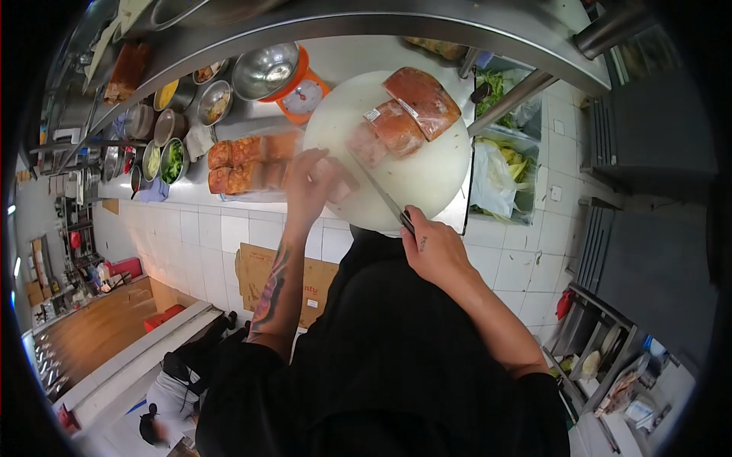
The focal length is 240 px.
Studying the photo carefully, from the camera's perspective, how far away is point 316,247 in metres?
1.499

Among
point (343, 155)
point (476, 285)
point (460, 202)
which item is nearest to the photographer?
point (476, 285)

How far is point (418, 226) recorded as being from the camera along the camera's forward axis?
0.366m

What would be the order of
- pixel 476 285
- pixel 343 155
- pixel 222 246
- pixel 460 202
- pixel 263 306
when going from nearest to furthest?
1. pixel 476 285
2. pixel 263 306
3. pixel 343 155
4. pixel 460 202
5. pixel 222 246

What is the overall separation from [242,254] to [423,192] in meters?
1.536

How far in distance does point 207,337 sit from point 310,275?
91.1 centimetres

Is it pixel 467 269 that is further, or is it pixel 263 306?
pixel 263 306

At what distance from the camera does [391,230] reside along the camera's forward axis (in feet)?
1.672

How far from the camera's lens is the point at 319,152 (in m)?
0.437

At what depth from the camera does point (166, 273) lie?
1.630 m

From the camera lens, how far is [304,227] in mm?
409

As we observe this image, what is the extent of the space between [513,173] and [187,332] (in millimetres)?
2109

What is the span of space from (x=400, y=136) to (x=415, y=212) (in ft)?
0.488

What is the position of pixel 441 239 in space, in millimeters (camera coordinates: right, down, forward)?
(112, 8, 343)

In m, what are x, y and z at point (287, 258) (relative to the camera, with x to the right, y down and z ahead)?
(-0.144, 0.043, 0.409)

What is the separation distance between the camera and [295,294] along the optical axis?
0.431 metres

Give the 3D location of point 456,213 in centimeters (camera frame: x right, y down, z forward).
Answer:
(23.2, -5.3, 57.8)

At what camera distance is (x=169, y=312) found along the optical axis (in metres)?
1.341

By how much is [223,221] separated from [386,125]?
160.6 centimetres

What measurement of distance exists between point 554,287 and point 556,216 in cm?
53.0

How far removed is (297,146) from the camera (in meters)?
0.527

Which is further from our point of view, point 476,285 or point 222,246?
point 222,246
